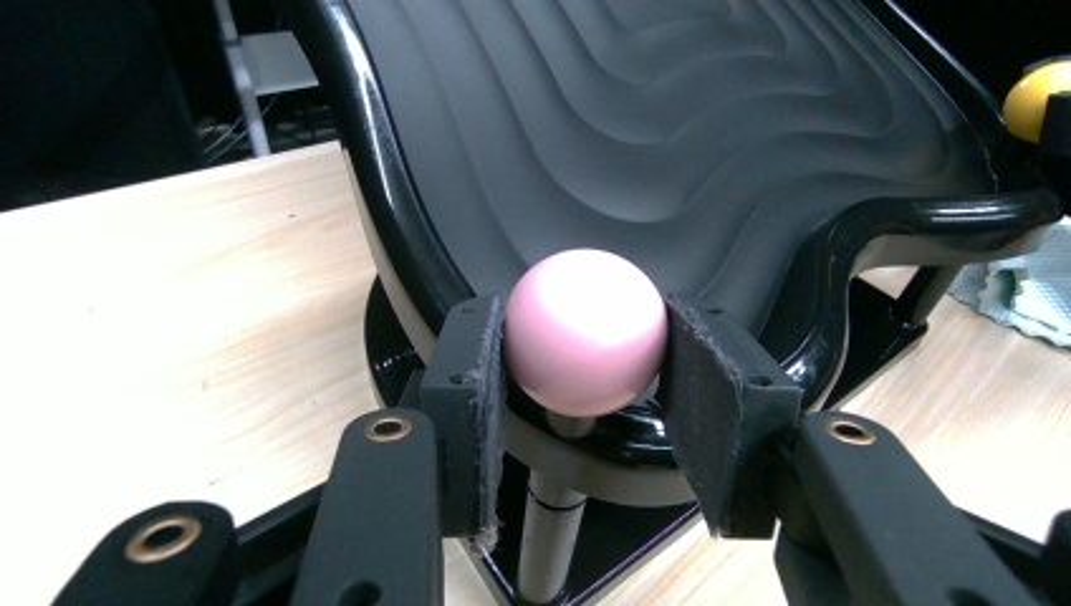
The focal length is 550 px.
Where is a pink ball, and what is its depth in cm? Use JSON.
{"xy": [584, 332], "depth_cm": 8.3}
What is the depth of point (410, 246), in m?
0.106
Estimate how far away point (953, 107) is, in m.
0.258
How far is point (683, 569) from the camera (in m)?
0.202
